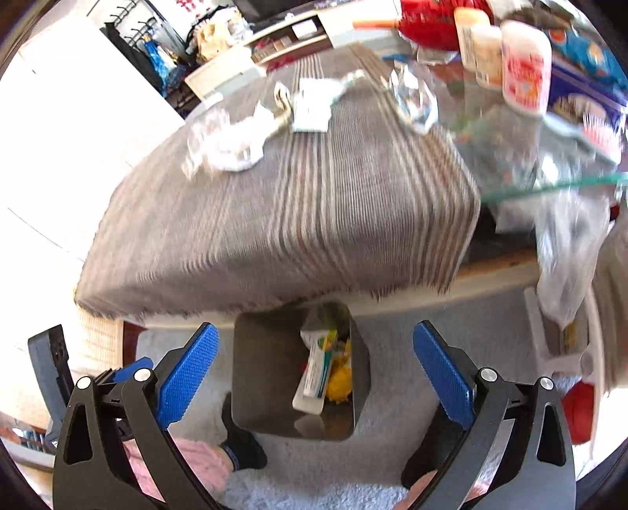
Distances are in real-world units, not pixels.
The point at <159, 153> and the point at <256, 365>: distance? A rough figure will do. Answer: ~626 millimeters
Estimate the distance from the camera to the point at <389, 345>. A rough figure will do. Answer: ~470 millimeters
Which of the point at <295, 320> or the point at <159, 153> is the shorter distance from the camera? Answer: the point at <295, 320>
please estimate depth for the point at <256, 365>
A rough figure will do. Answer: ~385 millimeters
